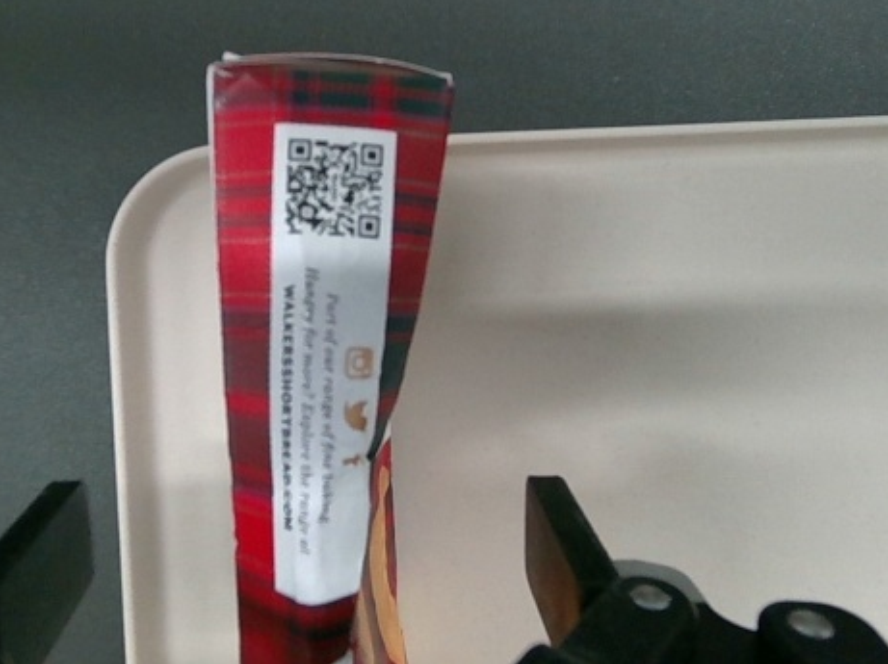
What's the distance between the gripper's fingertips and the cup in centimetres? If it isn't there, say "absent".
absent
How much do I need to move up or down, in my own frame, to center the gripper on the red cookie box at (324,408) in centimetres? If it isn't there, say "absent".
In the end effector frame, the vertical misalignment between the approach axis and the red cookie box at (324,408) is 3.7 cm up.
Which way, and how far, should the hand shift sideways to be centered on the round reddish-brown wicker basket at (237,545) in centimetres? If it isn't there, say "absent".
absent
